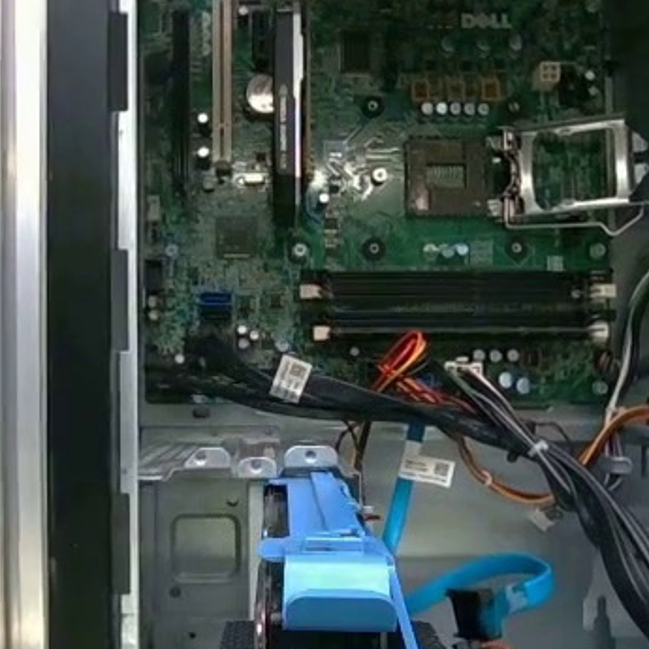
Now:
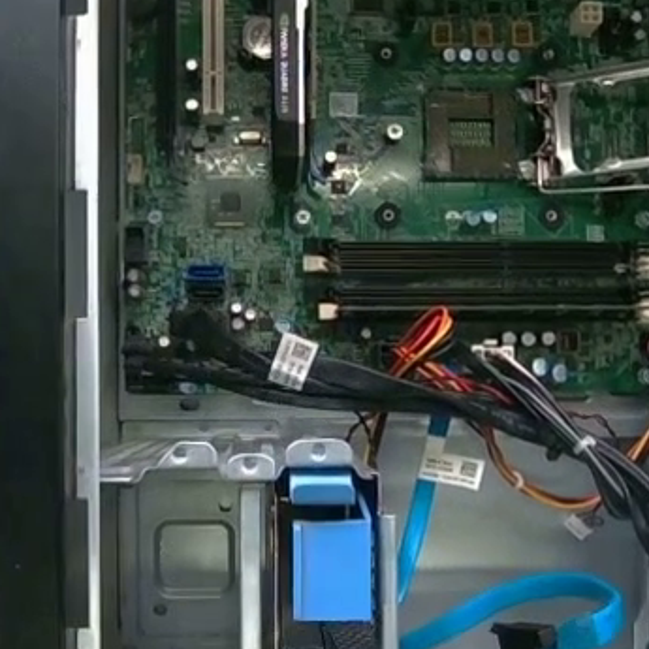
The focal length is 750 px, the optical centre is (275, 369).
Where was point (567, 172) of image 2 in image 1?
[529, 210]
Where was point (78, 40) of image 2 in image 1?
[120, 130]
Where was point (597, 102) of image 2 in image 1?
[556, 148]
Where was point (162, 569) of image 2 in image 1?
[177, 556]
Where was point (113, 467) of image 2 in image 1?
[145, 468]
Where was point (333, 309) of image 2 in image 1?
[326, 331]
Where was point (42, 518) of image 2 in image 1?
[94, 508]
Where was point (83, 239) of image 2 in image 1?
[125, 289]
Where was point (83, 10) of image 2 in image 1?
[124, 105]
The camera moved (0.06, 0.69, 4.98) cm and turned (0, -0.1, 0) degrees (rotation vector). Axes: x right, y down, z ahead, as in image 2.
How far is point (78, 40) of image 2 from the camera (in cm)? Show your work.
Same point in image 1: (120, 130)
Lens distortion: small
Corrected for the turn = (120, 130) rotated by (0, 0.1, 0) degrees = (121, 130)
Parallax in y = 130 - 40 = 90 px
Pixels from centre = 130 - 369 = -239 px
Depth = (focal length * move down - pixels from centre * move ahead) / parallax = (750 * 0.69 - (-239) * 4.98) / 90 = (517.5 - (-1190.22)) / 90 = 1707.72 / 90 = 19.0 cm
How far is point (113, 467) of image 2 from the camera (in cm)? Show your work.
Same point in image 1: (145, 468)
Lens distortion: small
Corrected for the turn = (145, 468) rotated by (0, 0.1, 0) degrees = (146, 468)
Parallax in x = 146 - 113 = 33 px
Pixels from centre = 146 - 275 = -129 px
Depth = (focal length * move right - pixels from centre * move ahead) / parallax = (750 * 0.06 - (-129) * 4.98) / 33 = (45 - (-642.42)) / 33 = 687.42 / 33 = 20.8 cm
